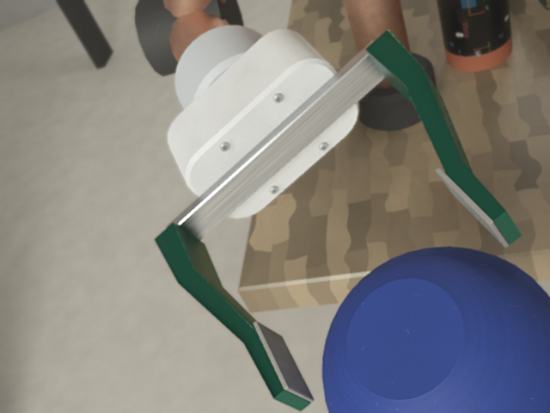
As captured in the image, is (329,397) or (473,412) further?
(329,397)

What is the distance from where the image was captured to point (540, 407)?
7.34 inches

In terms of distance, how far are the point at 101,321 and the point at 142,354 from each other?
0.17 m

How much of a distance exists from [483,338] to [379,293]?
0.127ft

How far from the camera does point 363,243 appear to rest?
0.43 meters

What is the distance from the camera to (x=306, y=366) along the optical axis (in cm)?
115.4

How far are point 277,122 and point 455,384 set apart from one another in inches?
6.10

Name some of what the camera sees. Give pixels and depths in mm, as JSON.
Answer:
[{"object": "bowl", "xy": [440, 338], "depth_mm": 194}]

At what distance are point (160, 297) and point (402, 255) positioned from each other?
123.2 centimetres

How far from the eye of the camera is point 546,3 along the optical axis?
54.6 centimetres

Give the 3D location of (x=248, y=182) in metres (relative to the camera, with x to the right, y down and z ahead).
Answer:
(-0.013, -0.012, 0.306)

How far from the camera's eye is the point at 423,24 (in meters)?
0.60

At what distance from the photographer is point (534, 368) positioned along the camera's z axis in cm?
18.8

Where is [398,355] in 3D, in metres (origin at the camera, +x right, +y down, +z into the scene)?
(0.040, 0.048, 0.199)

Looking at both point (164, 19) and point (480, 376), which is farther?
point (164, 19)

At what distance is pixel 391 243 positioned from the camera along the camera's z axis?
42.0 centimetres

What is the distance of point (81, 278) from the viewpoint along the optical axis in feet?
5.07

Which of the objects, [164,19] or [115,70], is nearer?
[164,19]
